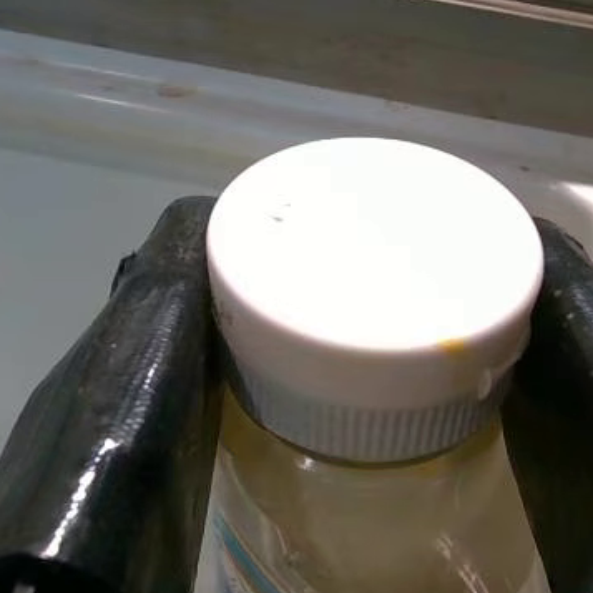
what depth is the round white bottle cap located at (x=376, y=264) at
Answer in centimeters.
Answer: About 6.8 cm from the camera.
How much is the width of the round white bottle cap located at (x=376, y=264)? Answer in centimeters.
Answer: Probably around 3.2 cm.
